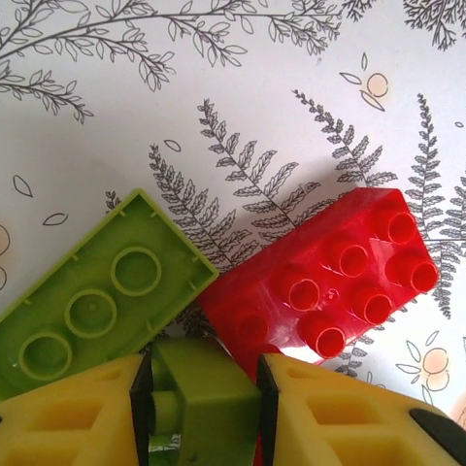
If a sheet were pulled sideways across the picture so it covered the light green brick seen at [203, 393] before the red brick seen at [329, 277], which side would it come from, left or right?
left
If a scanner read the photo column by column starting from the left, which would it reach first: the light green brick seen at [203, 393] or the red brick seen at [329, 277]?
the light green brick
